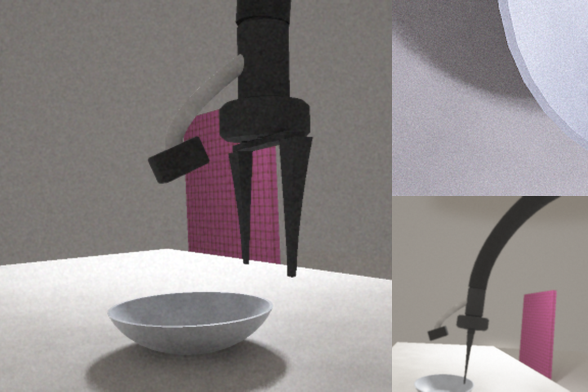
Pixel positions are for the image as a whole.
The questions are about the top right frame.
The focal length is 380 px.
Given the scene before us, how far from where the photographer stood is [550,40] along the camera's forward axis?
132 mm

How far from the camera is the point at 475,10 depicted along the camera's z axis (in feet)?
0.500

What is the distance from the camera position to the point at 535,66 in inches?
4.99

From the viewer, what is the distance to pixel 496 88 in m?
0.166

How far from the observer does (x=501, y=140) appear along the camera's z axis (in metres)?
0.177

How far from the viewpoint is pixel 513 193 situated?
0.189 meters

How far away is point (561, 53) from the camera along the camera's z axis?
0.444ft

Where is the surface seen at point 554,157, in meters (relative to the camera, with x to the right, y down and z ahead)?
(0.030, 0.028, 0.177)

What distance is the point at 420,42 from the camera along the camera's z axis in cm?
16.2

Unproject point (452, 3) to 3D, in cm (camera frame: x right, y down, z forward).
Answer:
(-1.5, -3.7, 15.3)

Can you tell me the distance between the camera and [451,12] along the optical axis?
154mm
